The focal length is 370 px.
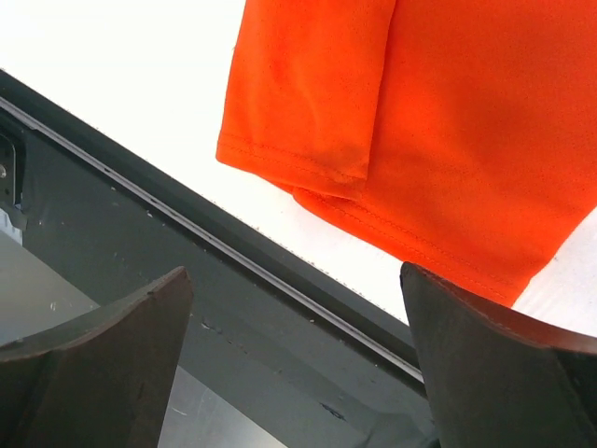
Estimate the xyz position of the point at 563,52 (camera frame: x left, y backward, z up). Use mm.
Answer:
(-117, -156, 78)

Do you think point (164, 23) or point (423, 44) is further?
point (164, 23)

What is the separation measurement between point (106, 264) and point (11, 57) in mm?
182

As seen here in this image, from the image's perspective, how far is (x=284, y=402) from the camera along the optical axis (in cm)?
29.4

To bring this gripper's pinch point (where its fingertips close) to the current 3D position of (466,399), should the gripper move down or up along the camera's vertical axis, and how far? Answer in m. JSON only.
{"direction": "down", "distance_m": 0.026}

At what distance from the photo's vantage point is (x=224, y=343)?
11.72 inches

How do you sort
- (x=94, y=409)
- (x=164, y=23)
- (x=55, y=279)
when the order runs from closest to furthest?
(x=94, y=409) < (x=164, y=23) < (x=55, y=279)

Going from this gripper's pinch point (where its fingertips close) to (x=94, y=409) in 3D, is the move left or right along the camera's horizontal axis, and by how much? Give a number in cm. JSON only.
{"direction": "left", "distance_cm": 4.3}

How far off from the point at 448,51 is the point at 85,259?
335 millimetres

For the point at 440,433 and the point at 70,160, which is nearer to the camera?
the point at 440,433

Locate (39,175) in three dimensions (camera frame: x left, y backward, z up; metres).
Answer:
(0.233, -0.319, 0.049)

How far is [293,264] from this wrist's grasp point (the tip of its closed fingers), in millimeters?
106

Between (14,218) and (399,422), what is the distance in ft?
1.289

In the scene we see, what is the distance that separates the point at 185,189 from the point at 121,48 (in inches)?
4.09

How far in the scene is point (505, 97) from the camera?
0.169 meters

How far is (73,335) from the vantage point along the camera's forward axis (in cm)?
8.0

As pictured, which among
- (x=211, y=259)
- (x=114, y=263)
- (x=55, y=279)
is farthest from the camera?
(x=55, y=279)

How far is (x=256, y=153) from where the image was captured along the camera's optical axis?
21.2cm

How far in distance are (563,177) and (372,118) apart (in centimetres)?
9.5

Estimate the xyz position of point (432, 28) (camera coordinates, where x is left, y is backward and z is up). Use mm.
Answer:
(-64, -170, 96)

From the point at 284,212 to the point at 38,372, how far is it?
0.188 m

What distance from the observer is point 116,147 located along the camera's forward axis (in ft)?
0.913

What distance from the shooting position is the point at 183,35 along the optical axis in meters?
0.225

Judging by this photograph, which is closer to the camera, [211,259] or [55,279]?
[211,259]

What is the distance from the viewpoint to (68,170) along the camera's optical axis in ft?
0.997

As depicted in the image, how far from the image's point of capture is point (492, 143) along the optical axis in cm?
17.6

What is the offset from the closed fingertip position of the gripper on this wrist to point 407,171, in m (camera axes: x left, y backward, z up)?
(-0.059, -0.043, 0.049)
